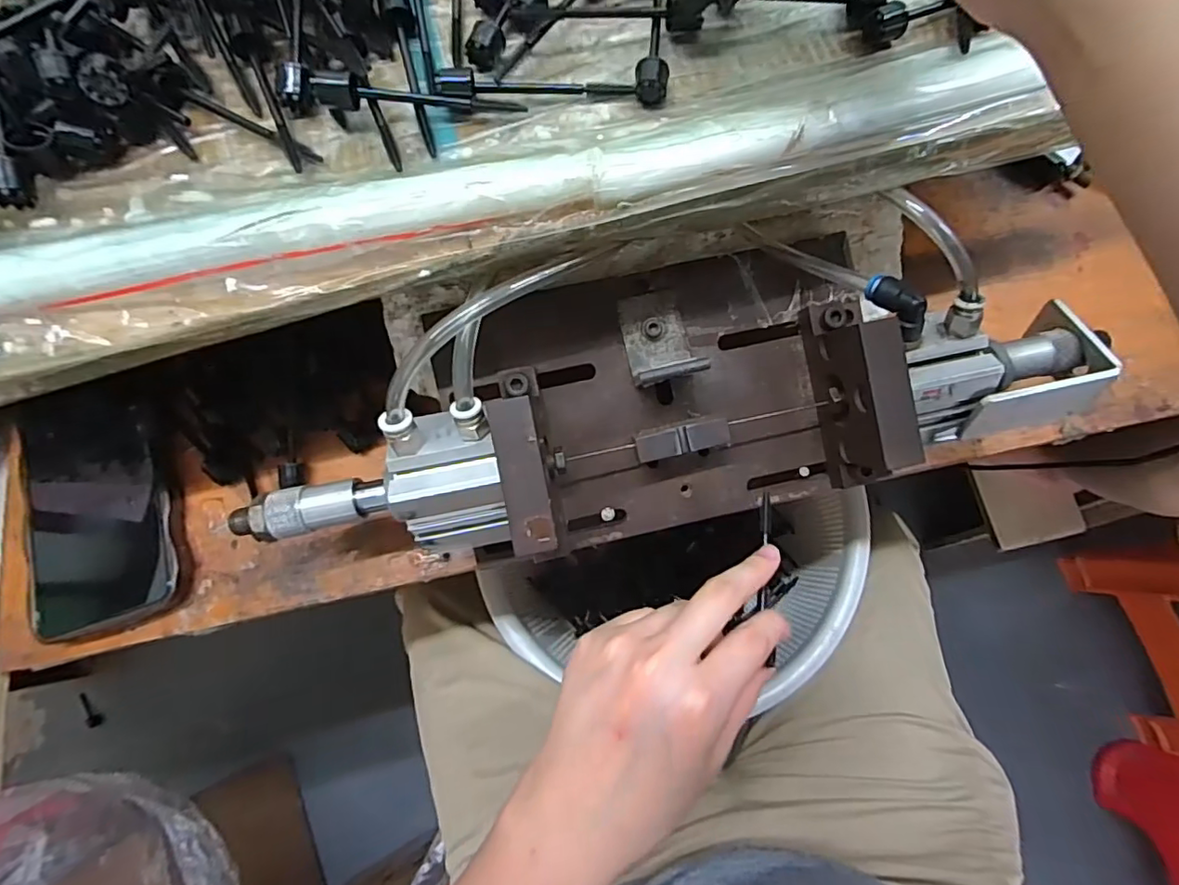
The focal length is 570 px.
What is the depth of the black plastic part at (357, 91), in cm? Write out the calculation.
Opposite edges: (308, 76), (522, 112)
True size ≈ 9.4 cm
Apparent size = sqrt((522 - 308)^2 + (112 - 76)^2) = 217 px
Depth = focal length * true size / apparent size = 570 * 9.4 / 217 = 24.7 cm
